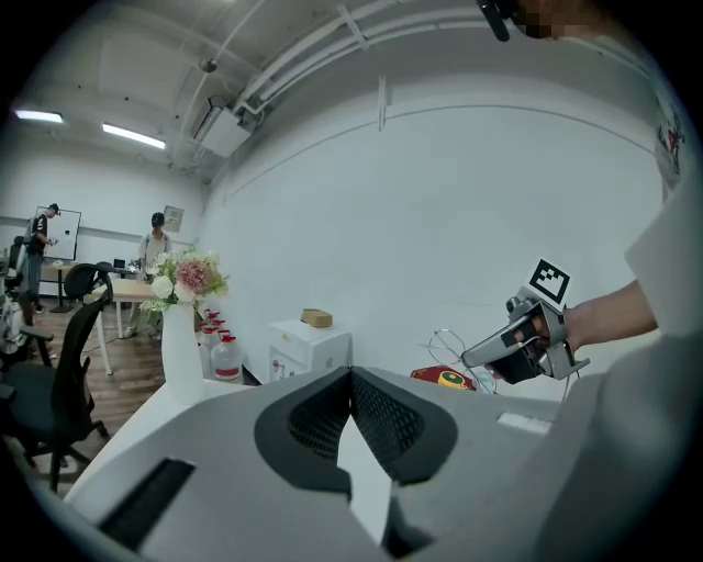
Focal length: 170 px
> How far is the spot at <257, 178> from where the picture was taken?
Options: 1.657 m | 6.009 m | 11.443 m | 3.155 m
1.657 m
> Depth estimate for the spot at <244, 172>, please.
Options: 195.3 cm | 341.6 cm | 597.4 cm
195.3 cm
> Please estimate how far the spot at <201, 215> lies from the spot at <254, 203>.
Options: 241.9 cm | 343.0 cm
343.0 cm
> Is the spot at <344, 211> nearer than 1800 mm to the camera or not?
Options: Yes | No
Yes
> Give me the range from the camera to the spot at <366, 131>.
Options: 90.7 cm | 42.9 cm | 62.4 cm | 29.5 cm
90.7 cm
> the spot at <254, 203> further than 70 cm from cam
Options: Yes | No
Yes
